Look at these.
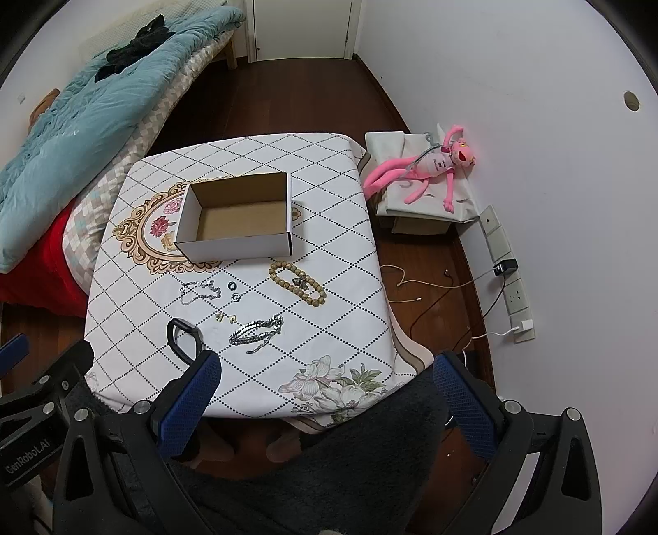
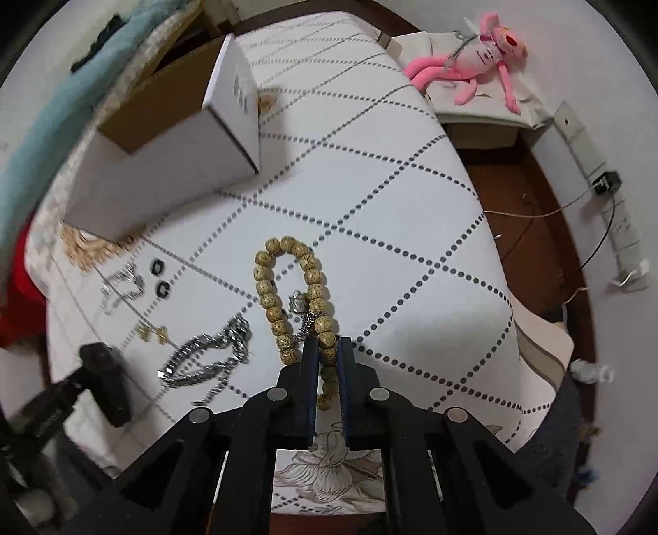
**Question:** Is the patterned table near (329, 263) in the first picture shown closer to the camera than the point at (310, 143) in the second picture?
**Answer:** no

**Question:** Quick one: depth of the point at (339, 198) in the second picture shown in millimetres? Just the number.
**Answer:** 149

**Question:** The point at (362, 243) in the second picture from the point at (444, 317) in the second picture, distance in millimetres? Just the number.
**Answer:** 62

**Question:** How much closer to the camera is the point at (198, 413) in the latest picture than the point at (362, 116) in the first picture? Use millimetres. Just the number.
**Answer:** 1205

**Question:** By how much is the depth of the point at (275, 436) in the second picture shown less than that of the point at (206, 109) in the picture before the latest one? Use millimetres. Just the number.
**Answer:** 1166

